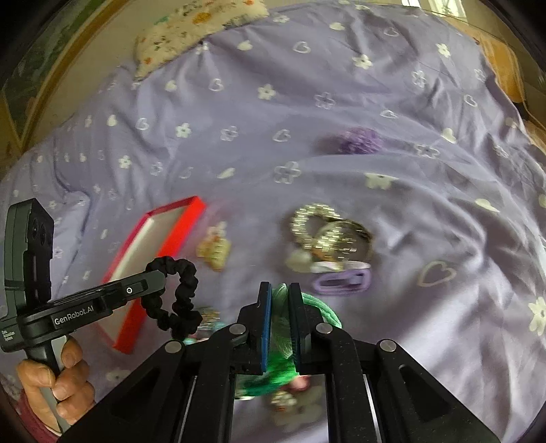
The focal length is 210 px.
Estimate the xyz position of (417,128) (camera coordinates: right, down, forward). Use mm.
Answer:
(286, -217, 319)

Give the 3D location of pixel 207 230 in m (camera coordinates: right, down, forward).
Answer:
(-0.110, -0.006, 0.318)

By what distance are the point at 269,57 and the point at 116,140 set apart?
0.519 meters

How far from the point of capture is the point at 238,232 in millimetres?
285

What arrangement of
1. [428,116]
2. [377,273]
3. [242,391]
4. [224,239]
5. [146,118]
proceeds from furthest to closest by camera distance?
[146,118]
[428,116]
[224,239]
[377,273]
[242,391]

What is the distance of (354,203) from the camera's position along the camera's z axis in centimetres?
23.7

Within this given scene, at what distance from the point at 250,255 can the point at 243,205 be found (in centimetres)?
9.6

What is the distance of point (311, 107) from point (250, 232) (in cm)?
34.3

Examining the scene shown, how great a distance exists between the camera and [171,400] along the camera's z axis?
1.55 inches

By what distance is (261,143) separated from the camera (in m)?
0.426

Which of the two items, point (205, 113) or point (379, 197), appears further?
point (205, 113)

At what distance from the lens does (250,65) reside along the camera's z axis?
15.44 inches

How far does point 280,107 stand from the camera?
43.7 centimetres

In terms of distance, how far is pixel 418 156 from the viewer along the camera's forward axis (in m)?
0.255

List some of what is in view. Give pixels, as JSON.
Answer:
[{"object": "green hair tie", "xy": [322, 306]}, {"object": "purple hair tie", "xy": [341, 280]}]

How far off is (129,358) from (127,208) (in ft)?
1.600

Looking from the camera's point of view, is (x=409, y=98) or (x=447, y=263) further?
(x=409, y=98)

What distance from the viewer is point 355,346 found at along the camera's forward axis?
61mm
